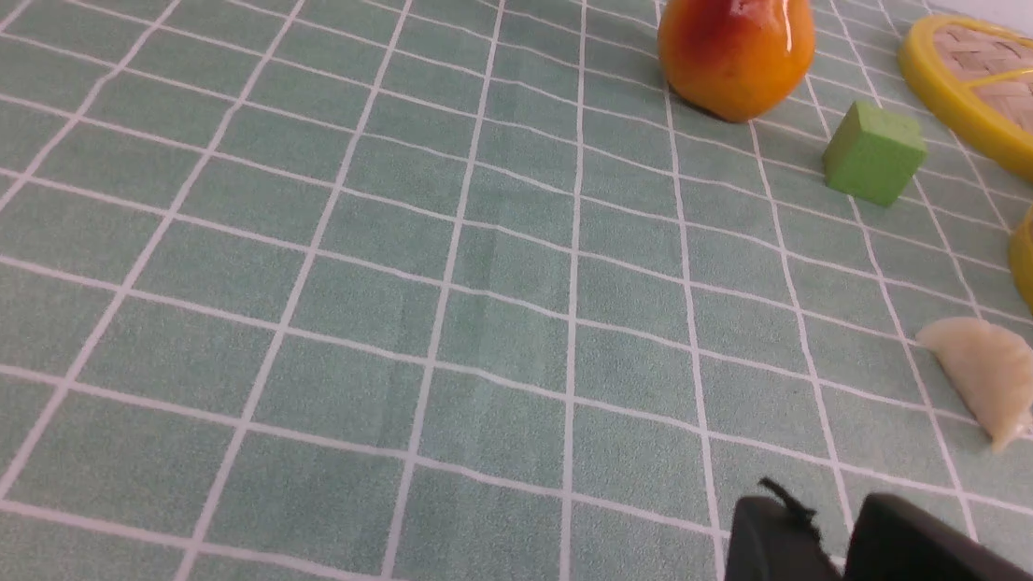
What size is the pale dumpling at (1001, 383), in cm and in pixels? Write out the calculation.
True size: about 5.1 cm
Edges: (956, 317), (1030, 425)
Apparent size = sqrt((1030 - 956)^2 + (425 - 317)^2) = 131 px
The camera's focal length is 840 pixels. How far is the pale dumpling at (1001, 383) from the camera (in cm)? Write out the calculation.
Distance from the camera = focal length * true size / apparent size = 840 * 5.1 / 131 = 32.7 cm
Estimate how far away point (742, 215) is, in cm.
38.5
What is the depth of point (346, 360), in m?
0.27
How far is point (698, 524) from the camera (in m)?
0.26
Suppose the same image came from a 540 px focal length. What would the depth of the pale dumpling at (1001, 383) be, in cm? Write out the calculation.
Distance from the camera = focal length * true size / apparent size = 540 * 5.1 / 131 = 21.0 cm
